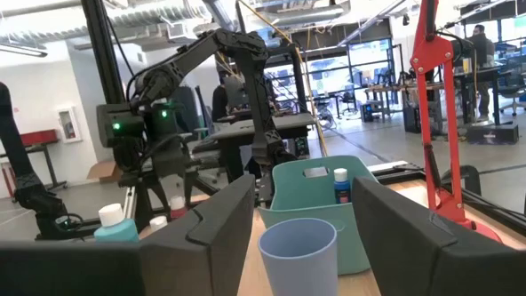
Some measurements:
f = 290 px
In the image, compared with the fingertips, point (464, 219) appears lower.
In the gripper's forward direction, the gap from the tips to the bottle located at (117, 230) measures 8.5 inches.
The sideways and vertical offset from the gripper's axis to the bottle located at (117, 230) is 9.0 inches to the left and 7.6 inches down.
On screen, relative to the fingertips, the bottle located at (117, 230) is lower.
